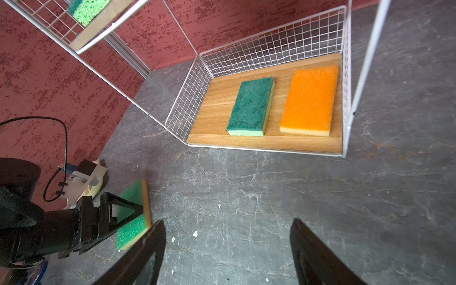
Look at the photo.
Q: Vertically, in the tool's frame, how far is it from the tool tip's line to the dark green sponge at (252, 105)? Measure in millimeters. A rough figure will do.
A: Up 4 mm
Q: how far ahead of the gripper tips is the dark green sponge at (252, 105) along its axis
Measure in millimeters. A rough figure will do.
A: Approximately 232 mm
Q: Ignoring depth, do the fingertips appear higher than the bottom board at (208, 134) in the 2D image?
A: No
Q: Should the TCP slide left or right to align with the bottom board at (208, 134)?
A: Left
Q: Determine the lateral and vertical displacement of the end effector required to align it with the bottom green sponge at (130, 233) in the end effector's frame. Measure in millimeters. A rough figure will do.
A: Left 189 mm, down 218 mm
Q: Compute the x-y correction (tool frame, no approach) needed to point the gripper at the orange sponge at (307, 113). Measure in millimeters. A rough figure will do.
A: Right 128 mm, up 10 mm
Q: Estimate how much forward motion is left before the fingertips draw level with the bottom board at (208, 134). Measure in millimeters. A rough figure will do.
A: Approximately 253 mm
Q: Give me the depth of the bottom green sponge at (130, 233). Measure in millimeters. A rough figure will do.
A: Approximately 323 mm
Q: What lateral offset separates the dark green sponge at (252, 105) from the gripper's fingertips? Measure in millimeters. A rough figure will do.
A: Right 54 mm
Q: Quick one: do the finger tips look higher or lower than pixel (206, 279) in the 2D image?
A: Higher
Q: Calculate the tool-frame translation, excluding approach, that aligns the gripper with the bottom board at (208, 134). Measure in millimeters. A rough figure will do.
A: Left 33 mm, down 61 mm
